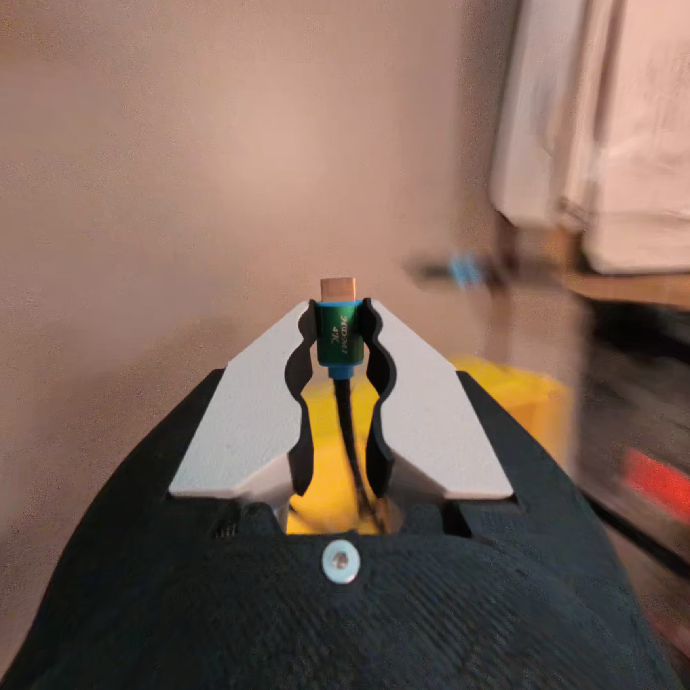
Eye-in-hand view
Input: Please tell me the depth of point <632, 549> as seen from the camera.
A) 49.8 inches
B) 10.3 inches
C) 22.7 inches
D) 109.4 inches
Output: D
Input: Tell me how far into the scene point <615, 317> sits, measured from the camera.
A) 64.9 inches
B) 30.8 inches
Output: A
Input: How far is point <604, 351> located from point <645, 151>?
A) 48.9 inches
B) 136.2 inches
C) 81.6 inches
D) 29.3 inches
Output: C
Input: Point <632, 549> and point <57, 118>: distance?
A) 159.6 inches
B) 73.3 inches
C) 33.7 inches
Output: A
